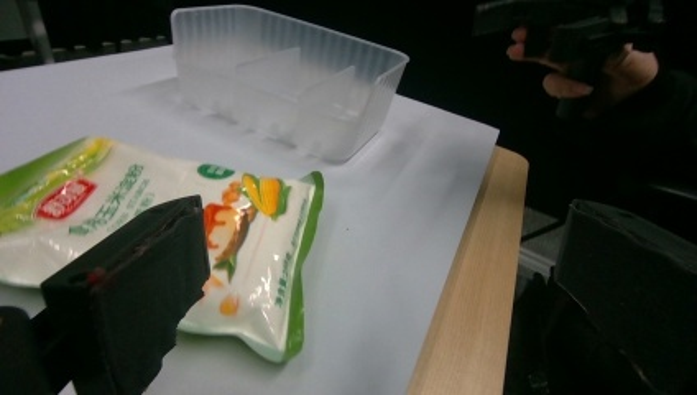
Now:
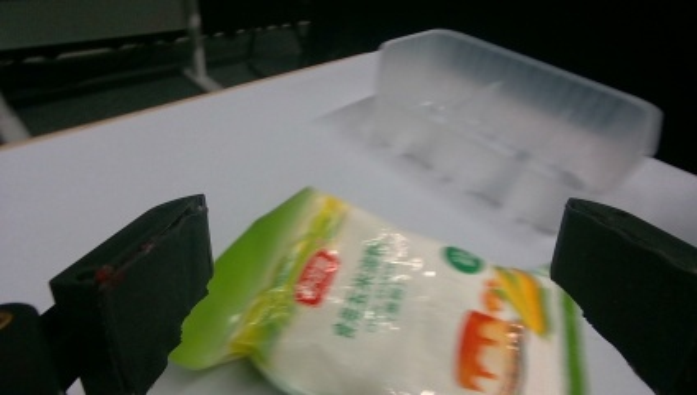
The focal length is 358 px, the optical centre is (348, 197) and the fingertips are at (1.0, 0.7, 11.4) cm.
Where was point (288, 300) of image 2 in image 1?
[27, 216]
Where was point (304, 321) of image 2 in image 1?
[38, 229]
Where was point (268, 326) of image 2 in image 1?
out of view
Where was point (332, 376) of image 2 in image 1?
[55, 263]
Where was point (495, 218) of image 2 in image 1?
[288, 156]
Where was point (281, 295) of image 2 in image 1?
[19, 212]
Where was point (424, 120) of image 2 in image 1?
[222, 79]
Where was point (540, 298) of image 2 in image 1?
[279, 192]
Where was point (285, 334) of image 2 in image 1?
[10, 239]
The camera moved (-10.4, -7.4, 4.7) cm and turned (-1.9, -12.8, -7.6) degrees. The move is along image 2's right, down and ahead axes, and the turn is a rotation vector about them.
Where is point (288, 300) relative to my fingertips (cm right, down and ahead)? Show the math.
In image 1: (27, 216)
Lens distortion: small
Corrected for the turn = (27, 216) rotated by (1.9, 12.8, 7.6) degrees = (150, 171)
Shift in x = 150 - 288 = -138 px
Pixels from centre = 150 - 348 = -198 px
Depth = (focal length * move right - pixels from centre * move ahead) / shift = (358 * (-10.4) - (-198) * 4.7) / (-138) = (-3723.2 - (-930.6)) / (-138) = -2792.6 / (-138) = 20.2 cm
Right of the camera = (x - centre x) * depth / focal length = (288 - 348) * 20.2 / 358 = -3.4 cm
Down from the camera = (y - centre y) * depth / focal length = (300 - 197) * 20.2 / 358 = 5.8 cm
From the fingertips = (right, down, depth) - fingertips = (-3.4, 5.8, 20.2) - (1.0, 0.7, 11.4) = (-4.4, 5.1, 8.8) cm
Would the fingertips close on that exact spot? no
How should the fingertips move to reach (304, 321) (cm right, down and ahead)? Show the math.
In image 1: (38, 229)
Lens distortion: small
Corrected for the turn = (38, 229) rotated by (1.9, 12.8, 7.6) degrees = (156, 183)
Shift in x = 156 - 304 = -148 px
Pixels from centre = 156 - 348 = -192 px
Depth = (focal length * move right - pixels from centre * move ahead) / shift = (358 * (-10.4) - (-192) * 4.7) / (-148) = (-3723.2 - (-902.4)) / (-148) = -2820.8 / (-148) = 19.1 cm
Right of the camera = (x - centre x) * depth / focal length = (304 - 348) * 19.1 / 358 = -2.3 cm
Down from the camera = (y - centre y) * depth / focal length = (321 - 197) * 19.1 / 358 = 6.6 cm
From the fingertips = (right, down, depth) - fingertips = (-2.3, 6.6, 19.1) - (1.0, 0.7, 11.4) = (-3.3, 5.9, 7.7) cm
Would the fingertips close on that exact spot? no
